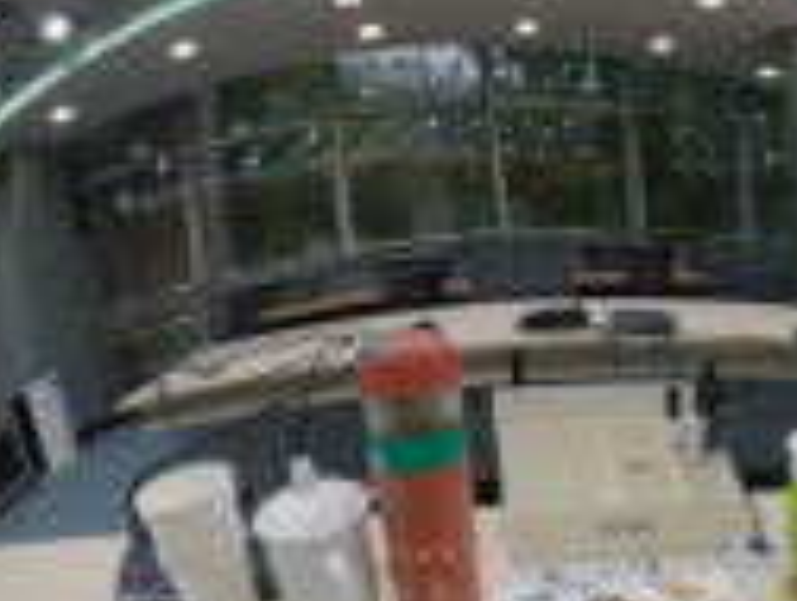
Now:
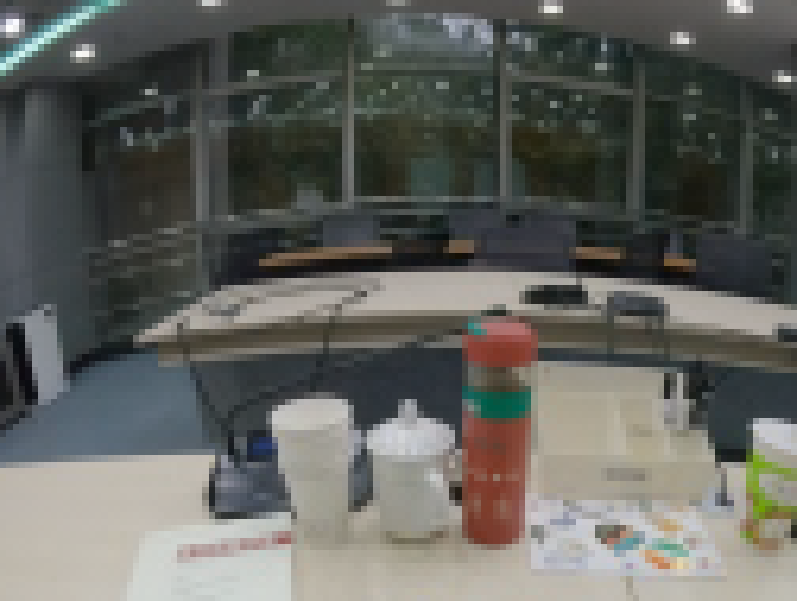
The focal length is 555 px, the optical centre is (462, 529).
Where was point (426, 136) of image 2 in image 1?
[428, 179]
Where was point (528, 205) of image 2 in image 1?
[532, 237]
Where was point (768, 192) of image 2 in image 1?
[770, 201]
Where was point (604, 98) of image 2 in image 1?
[593, 117]
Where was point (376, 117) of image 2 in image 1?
[373, 163]
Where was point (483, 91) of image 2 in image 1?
[475, 125]
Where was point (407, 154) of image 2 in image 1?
[411, 200]
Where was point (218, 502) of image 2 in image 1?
[123, 597]
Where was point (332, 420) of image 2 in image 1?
[208, 493]
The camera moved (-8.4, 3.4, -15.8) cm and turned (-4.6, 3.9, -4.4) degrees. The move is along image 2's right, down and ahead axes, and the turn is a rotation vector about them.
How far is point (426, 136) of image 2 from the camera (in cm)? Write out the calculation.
Match in image 1: (428, 179)
Lens distortion: too large to triangulate
Depth by eye ≈ 397.0 cm
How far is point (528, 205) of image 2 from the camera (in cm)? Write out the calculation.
Match in image 1: (532, 237)
Lens distortion: too large to triangulate
Depth by eye ≈ 444.2 cm
